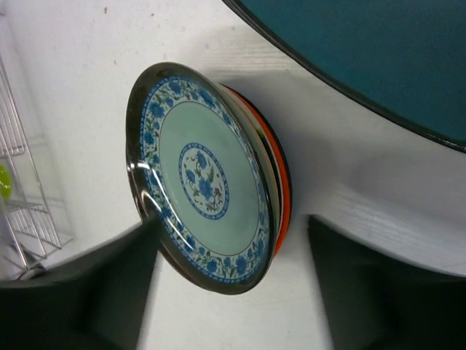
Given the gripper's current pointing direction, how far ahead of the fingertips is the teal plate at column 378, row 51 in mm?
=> 39mm.
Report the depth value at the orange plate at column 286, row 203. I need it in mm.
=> 172mm.
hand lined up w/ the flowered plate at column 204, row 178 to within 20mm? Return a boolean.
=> False
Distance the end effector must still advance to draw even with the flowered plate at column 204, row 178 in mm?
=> 53mm.
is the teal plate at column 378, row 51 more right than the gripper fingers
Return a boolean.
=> True
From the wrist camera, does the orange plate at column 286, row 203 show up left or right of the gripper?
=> Right.
